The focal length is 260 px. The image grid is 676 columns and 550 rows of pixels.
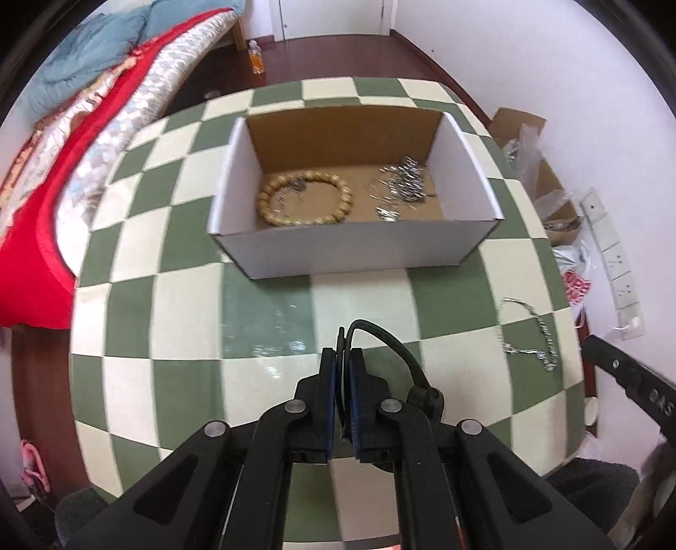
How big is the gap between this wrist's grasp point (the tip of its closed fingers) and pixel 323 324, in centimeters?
6.4

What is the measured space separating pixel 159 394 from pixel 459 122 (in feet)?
1.547

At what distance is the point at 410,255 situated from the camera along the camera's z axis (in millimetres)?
185

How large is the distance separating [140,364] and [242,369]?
10.9 cm

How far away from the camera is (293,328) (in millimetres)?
192

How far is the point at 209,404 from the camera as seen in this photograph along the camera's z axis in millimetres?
171

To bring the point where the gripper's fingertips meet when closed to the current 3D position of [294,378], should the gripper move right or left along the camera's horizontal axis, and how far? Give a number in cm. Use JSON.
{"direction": "left", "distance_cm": 3.4}

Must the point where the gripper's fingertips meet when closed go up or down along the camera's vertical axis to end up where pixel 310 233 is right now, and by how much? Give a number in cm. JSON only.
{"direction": "up", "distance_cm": 6.5}

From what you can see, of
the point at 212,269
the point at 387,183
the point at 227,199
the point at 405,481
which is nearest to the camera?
the point at 405,481

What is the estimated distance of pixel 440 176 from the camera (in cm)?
21.9

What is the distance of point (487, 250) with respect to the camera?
21.6cm

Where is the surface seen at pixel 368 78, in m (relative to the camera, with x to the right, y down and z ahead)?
(0.045, -0.333, 0.315)

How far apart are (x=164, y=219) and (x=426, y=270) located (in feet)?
0.878

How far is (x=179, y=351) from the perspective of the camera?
0.603ft

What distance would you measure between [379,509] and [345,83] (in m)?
0.510

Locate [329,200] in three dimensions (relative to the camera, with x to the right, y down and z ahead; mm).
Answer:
(-10, -79, 228)

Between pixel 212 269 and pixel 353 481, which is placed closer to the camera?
pixel 353 481

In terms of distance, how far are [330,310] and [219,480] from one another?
0.153 m

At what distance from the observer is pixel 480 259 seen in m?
0.212

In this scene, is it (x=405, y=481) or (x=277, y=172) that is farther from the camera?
(x=277, y=172)

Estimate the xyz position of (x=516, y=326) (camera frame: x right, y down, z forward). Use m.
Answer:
(0.158, 0.035, 0.192)

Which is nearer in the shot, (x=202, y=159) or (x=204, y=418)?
(x=204, y=418)

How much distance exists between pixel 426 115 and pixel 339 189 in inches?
4.31

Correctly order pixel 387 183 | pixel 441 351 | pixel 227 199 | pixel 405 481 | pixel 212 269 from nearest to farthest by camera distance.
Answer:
pixel 405 481
pixel 227 199
pixel 441 351
pixel 212 269
pixel 387 183

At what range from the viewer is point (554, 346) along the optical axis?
18.5 cm

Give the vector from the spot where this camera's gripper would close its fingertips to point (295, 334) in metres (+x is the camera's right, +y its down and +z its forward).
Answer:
(-0.033, 0.001, 0.060)

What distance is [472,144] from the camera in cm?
26.6
